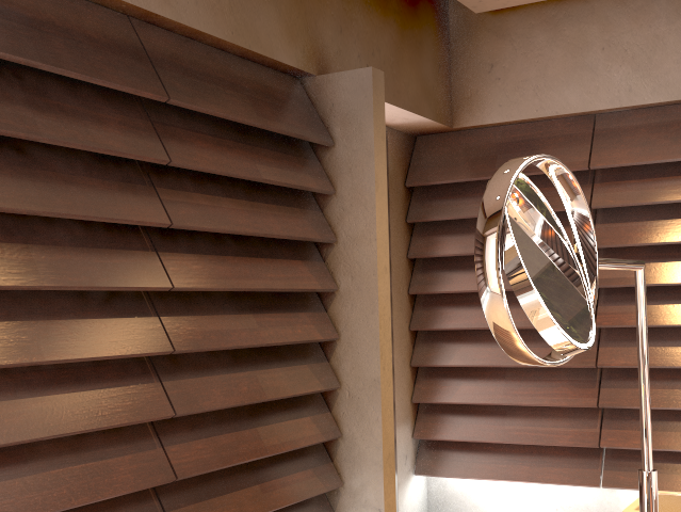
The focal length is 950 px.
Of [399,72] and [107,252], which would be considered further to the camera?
[399,72]

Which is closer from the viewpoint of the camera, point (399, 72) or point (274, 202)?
point (274, 202)

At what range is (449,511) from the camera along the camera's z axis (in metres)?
4.99

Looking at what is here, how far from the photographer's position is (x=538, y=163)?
0.84m

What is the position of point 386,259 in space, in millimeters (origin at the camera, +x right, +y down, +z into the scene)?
(179, 15, 3678)

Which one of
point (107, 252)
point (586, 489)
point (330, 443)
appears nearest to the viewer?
point (107, 252)

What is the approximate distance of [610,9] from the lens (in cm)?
456

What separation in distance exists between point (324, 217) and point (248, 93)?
627mm

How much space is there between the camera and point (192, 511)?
2.92 metres

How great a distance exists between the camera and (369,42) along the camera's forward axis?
13.7 ft

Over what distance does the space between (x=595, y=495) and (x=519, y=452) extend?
1.37ft

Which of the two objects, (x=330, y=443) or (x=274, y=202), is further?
(x=330, y=443)

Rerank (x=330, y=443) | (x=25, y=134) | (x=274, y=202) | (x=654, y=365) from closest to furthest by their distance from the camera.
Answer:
1. (x=25, y=134)
2. (x=274, y=202)
3. (x=330, y=443)
4. (x=654, y=365)

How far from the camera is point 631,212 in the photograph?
14.7ft

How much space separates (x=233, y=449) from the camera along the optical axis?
3091 mm

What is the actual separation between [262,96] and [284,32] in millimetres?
318

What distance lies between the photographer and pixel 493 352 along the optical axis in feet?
15.6

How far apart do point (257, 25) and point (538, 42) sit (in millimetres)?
1845

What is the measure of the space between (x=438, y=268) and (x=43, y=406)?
284 cm

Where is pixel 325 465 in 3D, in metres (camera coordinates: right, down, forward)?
(-0.06, 0.81, 3.62)

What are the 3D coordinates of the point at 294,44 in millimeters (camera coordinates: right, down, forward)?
(-175, -812, 3651)

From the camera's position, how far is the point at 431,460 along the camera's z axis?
4.90 meters

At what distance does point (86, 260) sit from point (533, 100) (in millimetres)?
2820
